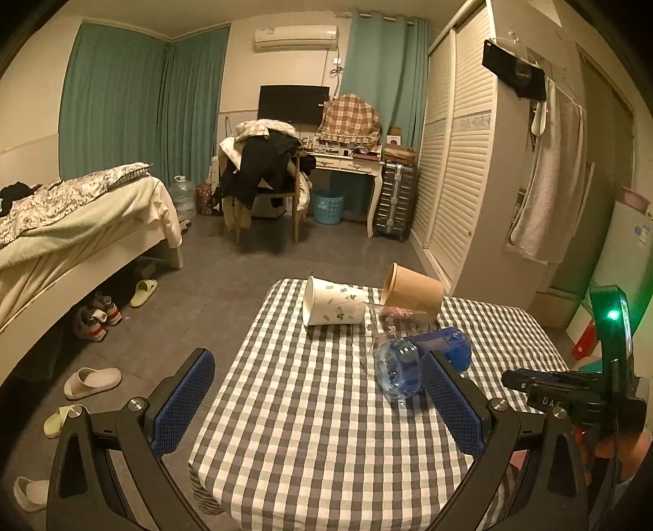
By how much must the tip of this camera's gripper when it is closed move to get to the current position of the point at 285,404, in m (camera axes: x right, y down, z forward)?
(-0.035, 0.101, 0.118)

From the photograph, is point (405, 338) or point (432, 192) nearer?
point (405, 338)

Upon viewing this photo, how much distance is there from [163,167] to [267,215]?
6.306ft

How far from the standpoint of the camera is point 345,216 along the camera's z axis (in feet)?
8.486

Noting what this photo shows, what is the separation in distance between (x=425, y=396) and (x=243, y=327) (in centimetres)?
95.1

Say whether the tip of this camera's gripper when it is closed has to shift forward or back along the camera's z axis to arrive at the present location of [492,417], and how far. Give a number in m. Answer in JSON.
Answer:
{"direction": "back", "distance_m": 0.072}

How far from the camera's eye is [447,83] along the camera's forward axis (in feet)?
4.336

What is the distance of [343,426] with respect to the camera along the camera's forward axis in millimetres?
229

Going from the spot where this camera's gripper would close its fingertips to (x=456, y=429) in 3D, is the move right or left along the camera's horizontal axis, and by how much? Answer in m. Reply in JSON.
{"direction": "right", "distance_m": 0.051}

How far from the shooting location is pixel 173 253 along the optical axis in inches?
55.57

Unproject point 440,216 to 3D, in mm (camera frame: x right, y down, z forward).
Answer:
(894, -459, 1638)

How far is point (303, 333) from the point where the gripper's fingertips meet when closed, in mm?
227

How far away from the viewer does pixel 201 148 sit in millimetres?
2561

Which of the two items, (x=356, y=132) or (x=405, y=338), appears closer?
(x=405, y=338)

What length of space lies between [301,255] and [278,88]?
6.055 feet

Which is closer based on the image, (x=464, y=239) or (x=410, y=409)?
(x=410, y=409)

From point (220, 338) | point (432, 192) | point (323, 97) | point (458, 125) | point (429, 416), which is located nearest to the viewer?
point (429, 416)

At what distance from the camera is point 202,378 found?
92mm

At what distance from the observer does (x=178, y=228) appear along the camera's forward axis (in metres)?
1.315

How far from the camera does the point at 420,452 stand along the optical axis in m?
0.198

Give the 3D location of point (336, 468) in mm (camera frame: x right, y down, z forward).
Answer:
(18, 176, 186)

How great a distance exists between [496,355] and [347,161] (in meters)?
2.029

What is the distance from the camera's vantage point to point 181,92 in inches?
86.85

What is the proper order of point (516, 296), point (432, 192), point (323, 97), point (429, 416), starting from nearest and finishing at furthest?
point (429, 416) → point (516, 296) → point (432, 192) → point (323, 97)

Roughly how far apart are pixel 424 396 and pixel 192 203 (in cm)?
268.8

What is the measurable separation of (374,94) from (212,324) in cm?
248.9

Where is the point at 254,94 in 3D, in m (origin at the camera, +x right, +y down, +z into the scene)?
(-0.695, -2.024, 2.146)
